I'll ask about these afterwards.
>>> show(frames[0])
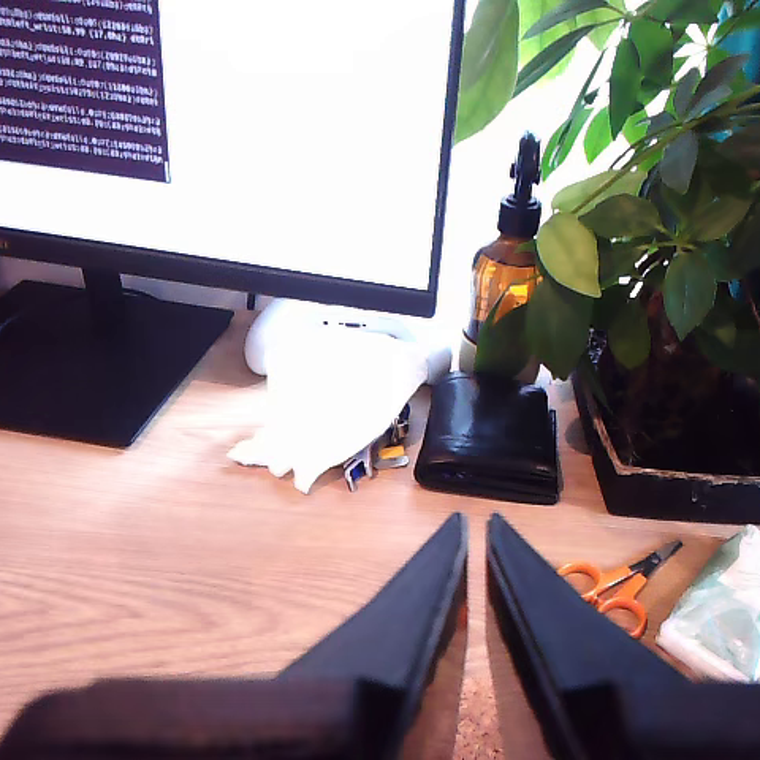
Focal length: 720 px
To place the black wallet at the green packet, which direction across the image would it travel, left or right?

Right

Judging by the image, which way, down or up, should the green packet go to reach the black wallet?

Up

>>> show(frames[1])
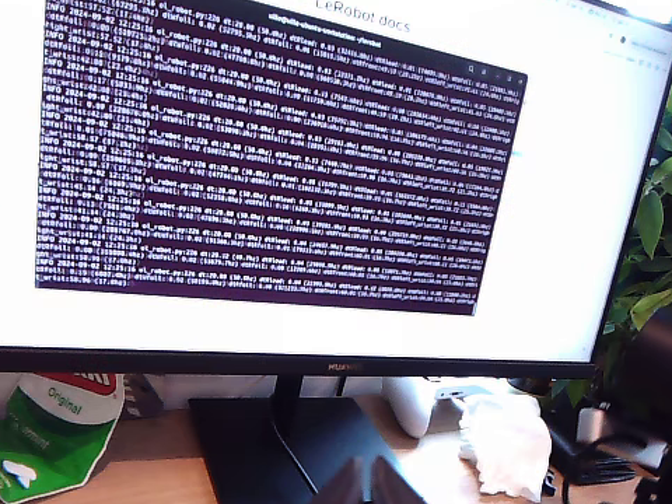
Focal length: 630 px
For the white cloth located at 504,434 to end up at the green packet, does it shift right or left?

Left

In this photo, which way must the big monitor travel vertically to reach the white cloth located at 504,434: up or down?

Down

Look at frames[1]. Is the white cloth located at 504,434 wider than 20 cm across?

No

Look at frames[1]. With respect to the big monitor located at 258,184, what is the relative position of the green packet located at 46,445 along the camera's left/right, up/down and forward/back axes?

Left by 18.7 cm, down by 20.1 cm, forward by 7.3 cm

